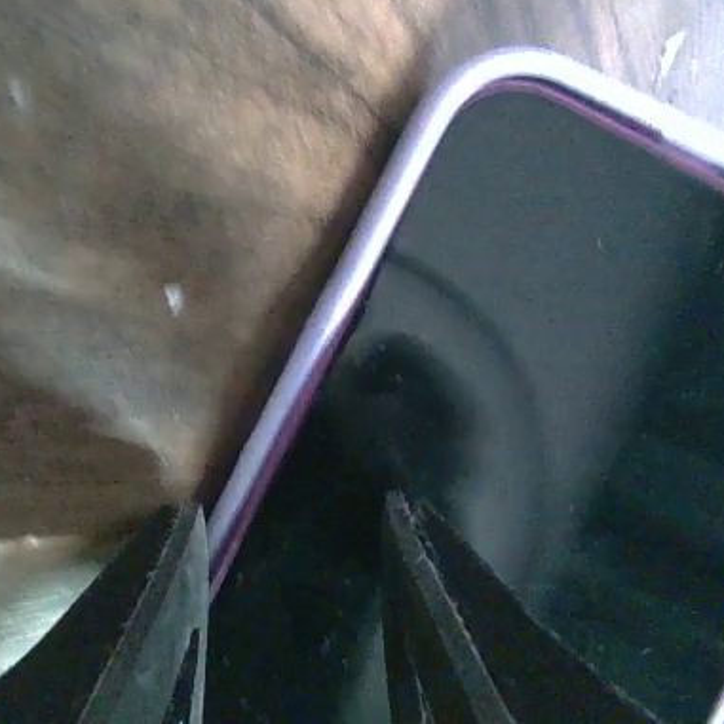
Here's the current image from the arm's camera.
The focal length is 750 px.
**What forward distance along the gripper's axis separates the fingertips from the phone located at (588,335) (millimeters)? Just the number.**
19

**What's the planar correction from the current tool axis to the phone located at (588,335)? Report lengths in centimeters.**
4.1 right, then 2.0 up

